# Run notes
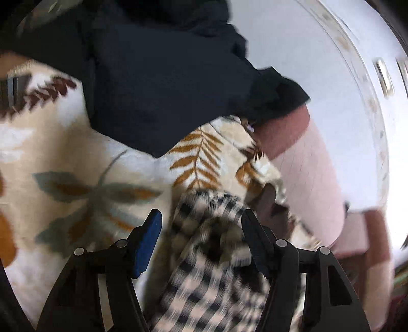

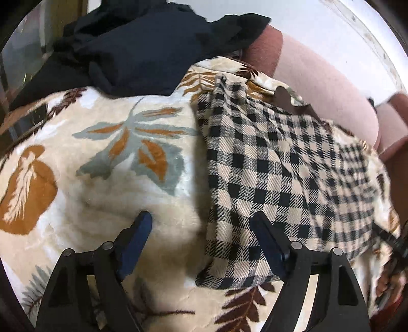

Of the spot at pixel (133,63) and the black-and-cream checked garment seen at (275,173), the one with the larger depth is the spot at pixel (133,63).
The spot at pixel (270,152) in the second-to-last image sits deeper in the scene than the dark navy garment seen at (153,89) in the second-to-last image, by 26.9 centimeters.
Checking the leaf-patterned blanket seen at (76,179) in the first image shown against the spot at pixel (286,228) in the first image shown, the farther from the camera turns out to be the spot at pixel (286,228) in the first image shown.
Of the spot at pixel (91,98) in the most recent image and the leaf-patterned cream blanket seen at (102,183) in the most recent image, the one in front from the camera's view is the leaf-patterned cream blanket seen at (102,183) in the most recent image.
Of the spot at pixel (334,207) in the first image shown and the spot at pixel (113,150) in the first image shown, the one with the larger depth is the spot at pixel (334,207) in the first image shown.
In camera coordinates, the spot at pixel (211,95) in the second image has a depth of 19.6 centimeters.
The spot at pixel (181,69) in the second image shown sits 23.6 centimeters from the camera.
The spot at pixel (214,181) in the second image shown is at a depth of 13.3 centimeters.
